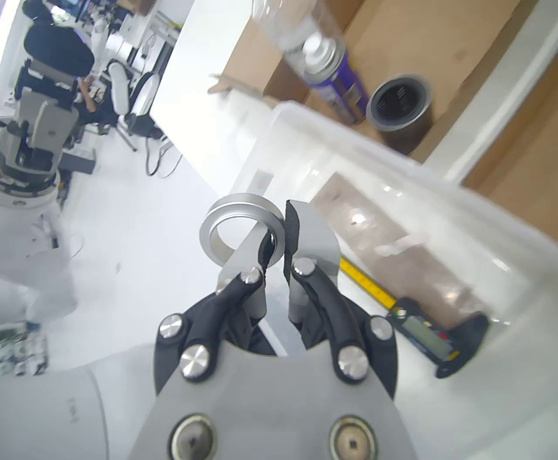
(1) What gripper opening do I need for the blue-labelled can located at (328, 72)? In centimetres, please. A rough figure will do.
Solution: 4 centimetres, roughly.
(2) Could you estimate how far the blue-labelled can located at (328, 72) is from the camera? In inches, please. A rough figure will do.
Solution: Approximately 8 inches.
